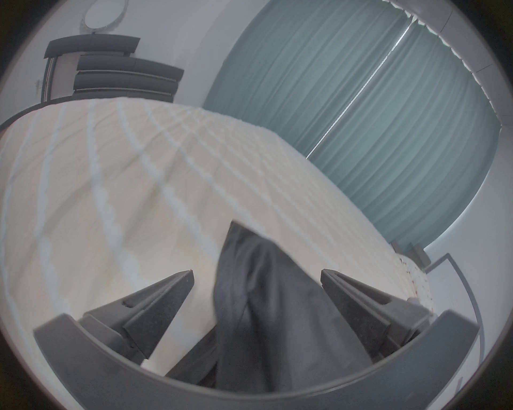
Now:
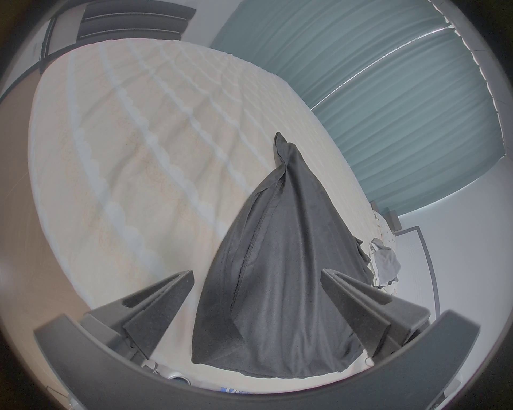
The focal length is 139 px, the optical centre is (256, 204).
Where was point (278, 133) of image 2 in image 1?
[232, 225]
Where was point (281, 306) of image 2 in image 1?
out of view
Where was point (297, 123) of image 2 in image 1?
[287, 183]
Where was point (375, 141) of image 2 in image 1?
[382, 175]
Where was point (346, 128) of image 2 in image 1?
[349, 169]
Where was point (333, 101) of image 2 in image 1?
[328, 143]
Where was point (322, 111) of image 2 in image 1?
[319, 157]
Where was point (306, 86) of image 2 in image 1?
[298, 133]
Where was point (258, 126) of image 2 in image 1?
[186, 219]
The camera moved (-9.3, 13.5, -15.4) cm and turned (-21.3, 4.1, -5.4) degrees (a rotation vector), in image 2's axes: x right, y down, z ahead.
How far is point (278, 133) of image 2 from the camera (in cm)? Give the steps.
Match in image 1: (232, 225)
Lens distortion: too large to triangulate
Estimated depth ~ 31.3 cm
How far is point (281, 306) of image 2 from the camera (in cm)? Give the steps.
Match in image 1: out of view, so can't triangulate
Estimated depth ~ 15.6 cm
